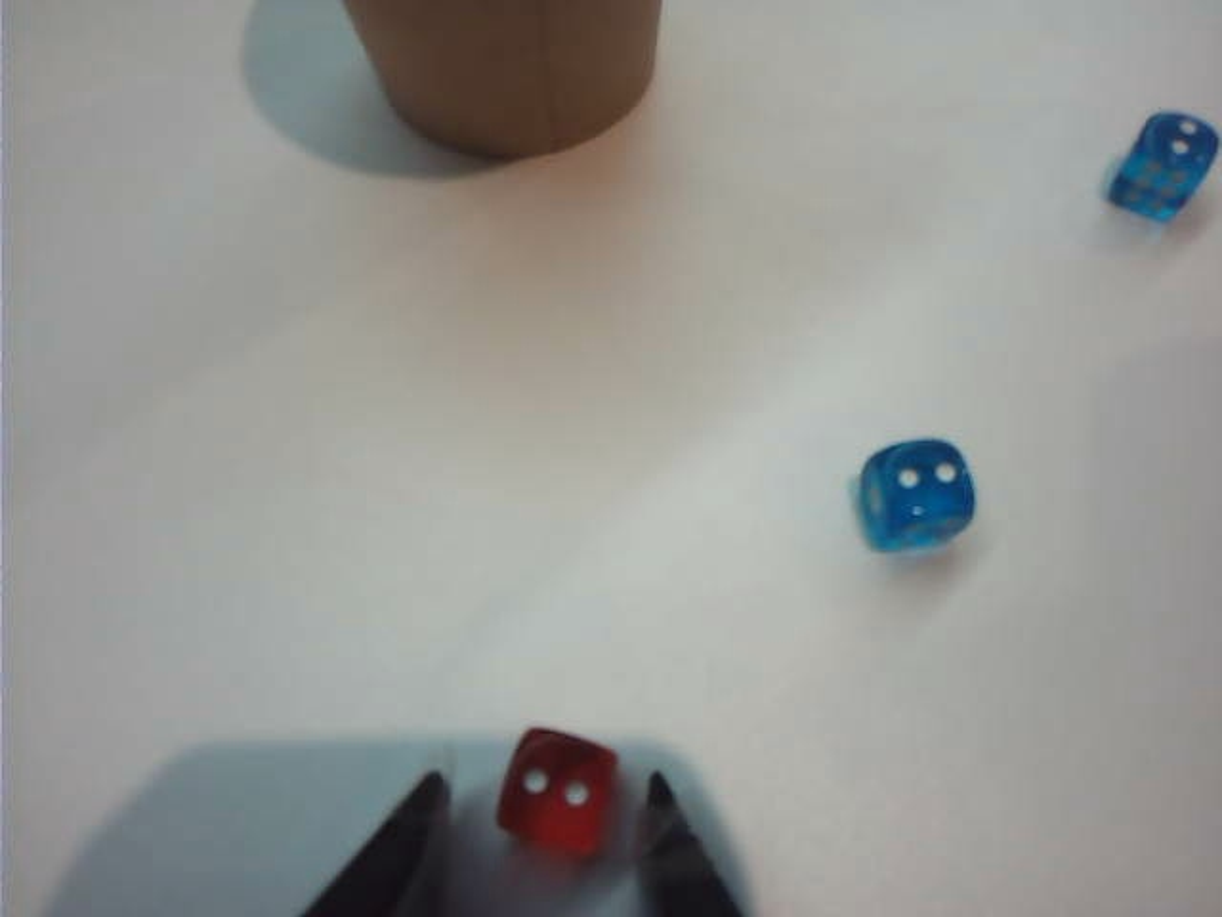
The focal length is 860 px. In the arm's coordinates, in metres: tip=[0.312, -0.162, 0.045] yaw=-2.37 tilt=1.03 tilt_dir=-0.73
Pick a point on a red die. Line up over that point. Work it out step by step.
Red die: at (560, 789)
Going straight down, the gripper lands at: (544, 809)
Error right in the picture: about 0.001 m
Error up in the picture: about 0.001 m
Picture right, in the arm's axes = (cos(yaw), sin(yaw)) = (cos(-2.37), sin(-2.37)) = (-0.717, -0.697)
Picture up, in the arm's axes = (-sin(yaw), cos(yaw)) = (0.697, -0.717)
Move = error right * picture right + error up * picture up = 0.001 * (-0.717, -0.697) + 0.001 * (0.697, -0.717) = (0.000, -0.001) m
Target = tip + move = (0.312, -0.162) + (0.000, -0.001) = (0.312, -0.163) m
Length of the move = sqrt(0.000^2 + (-0.001)^2) = 0.001 m
Lined up before the move (within 0.02 m)? 0.001 < 0.02, so yes
